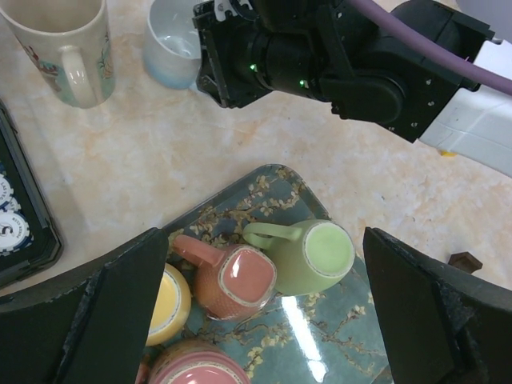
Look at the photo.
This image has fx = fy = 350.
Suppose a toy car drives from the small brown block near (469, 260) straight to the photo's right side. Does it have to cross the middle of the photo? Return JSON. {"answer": "no"}
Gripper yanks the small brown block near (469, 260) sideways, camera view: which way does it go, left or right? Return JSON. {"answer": "left"}
